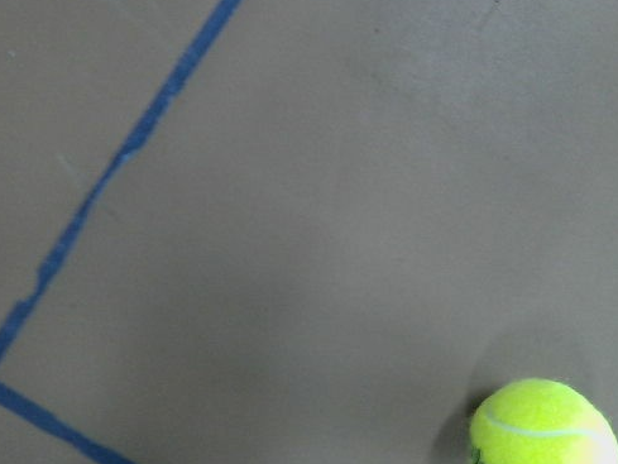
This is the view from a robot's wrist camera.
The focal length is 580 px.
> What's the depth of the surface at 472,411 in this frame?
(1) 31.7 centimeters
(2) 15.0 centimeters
(1) 31.7 centimeters
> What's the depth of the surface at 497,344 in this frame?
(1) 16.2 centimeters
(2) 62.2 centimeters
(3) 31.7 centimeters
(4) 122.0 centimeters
(3) 31.7 centimeters
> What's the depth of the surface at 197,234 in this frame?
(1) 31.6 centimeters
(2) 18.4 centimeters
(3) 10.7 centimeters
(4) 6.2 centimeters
(1) 31.6 centimeters
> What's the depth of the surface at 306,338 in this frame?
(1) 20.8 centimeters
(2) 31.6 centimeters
(2) 31.6 centimeters
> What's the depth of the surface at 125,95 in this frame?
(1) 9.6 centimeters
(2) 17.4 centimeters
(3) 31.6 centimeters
(3) 31.6 centimeters
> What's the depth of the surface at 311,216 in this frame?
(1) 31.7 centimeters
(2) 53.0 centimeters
(1) 31.7 centimeters
